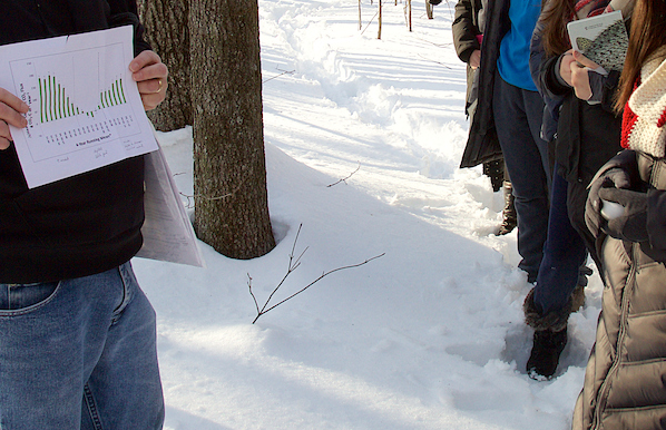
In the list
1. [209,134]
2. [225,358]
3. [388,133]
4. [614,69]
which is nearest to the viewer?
[614,69]

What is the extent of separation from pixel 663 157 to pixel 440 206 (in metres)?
2.88

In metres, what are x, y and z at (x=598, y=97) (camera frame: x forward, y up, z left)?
(2.62, 0.42, -0.94)

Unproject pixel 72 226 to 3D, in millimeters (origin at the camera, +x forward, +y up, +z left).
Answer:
(1921, -22, 619)

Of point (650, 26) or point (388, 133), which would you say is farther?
point (388, 133)

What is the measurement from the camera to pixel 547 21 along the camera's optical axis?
2941 millimetres

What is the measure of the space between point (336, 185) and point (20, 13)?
3.02 meters

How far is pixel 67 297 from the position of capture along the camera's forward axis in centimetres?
194

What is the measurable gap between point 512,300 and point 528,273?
0.49ft

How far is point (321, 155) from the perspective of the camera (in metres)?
5.61

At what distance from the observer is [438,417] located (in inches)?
114

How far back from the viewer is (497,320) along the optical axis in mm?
3568

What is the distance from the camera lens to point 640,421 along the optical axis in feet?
6.61

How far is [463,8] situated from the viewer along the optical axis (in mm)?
4417

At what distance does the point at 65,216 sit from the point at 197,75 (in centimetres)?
196

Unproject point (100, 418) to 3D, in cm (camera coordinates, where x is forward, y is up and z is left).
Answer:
(222, -54, 62)

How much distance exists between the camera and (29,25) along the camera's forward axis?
1869 mm

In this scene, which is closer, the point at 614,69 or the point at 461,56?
the point at 614,69

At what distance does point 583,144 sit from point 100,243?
68.4 inches

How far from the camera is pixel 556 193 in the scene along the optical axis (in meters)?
3.05

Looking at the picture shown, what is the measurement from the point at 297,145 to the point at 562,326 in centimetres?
302

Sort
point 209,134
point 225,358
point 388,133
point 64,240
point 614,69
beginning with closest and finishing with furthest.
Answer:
point 64,240 → point 614,69 → point 225,358 → point 209,134 → point 388,133
